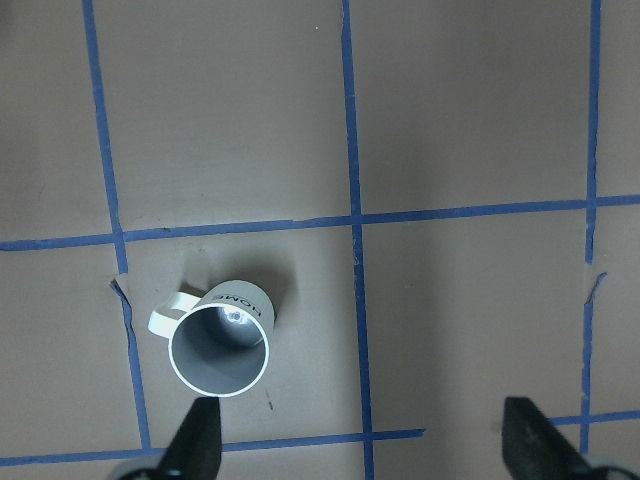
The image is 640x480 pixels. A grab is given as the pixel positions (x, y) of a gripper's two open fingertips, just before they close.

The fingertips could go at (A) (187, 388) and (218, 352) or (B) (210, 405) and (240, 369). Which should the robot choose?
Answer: A

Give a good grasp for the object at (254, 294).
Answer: [[217, 282], [223, 310]]

